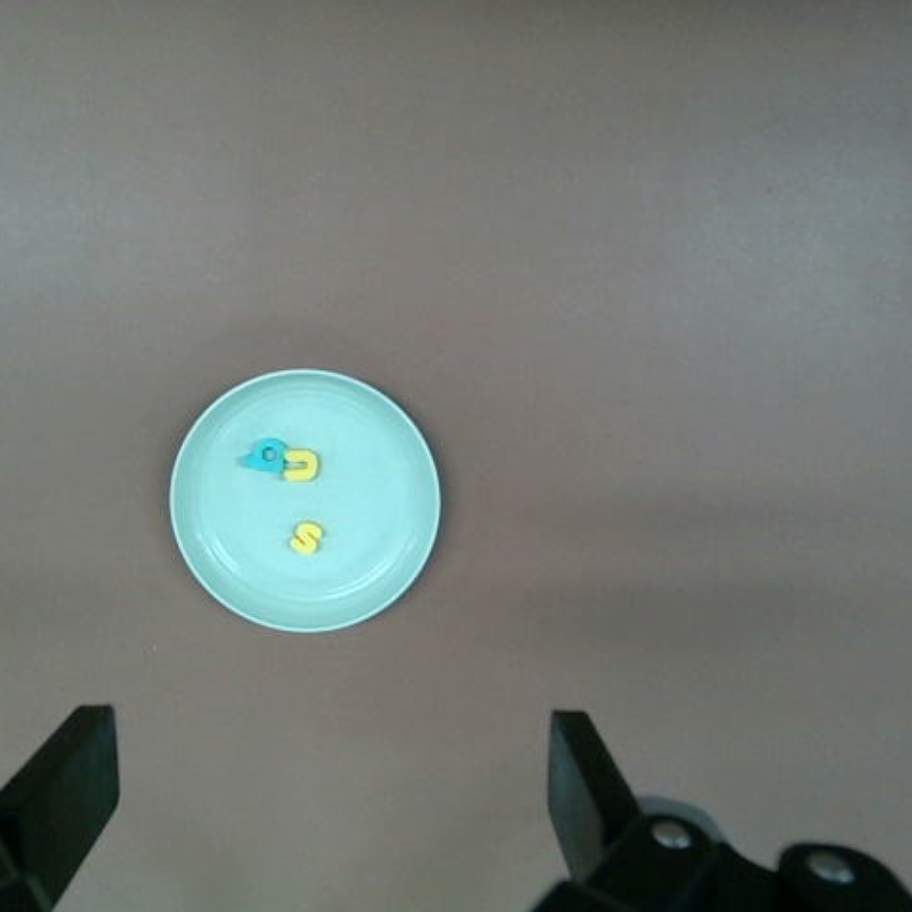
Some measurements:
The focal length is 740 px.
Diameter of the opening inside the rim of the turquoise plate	187 mm
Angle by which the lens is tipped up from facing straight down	12 degrees
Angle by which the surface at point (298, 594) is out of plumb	71 degrees
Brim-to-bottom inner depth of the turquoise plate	17 mm
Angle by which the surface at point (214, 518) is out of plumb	75 degrees
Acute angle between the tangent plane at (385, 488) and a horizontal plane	6 degrees
